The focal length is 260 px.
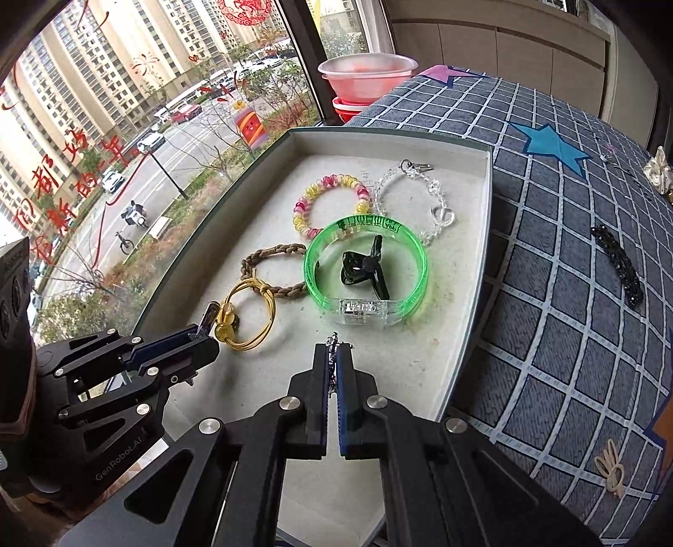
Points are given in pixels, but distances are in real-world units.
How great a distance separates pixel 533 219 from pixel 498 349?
0.116 metres

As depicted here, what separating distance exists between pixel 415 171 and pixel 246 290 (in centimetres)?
16.9

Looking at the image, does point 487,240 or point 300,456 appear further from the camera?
point 487,240

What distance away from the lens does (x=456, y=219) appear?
0.170 m

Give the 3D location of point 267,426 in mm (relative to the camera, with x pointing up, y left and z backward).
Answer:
(-41, 18, -67)

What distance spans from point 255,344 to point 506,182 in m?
0.244

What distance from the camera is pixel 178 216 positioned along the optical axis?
754mm

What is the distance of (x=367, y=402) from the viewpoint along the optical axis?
79mm

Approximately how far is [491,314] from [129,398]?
0.206 m

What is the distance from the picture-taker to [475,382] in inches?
4.71

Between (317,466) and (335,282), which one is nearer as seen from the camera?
(317,466)

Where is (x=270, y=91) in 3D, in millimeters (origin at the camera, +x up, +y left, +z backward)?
(776, 233, -788)

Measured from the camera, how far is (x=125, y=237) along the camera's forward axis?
628 mm

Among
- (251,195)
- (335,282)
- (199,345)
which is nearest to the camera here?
(199,345)

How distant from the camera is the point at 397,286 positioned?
0.512ft

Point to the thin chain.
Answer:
(335, 343)

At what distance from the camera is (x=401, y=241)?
0.167 m

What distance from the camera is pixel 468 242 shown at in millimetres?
159
